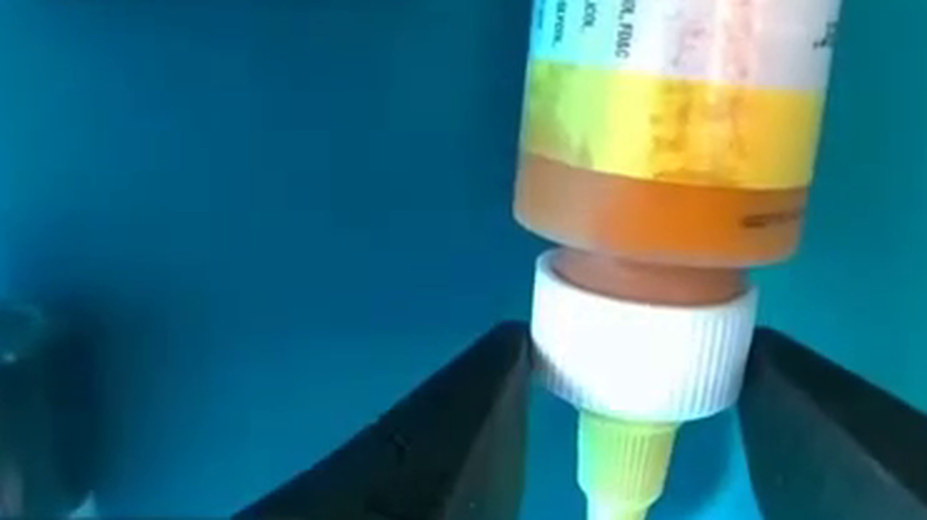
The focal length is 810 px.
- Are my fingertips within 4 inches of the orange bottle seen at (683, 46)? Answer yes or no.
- Yes
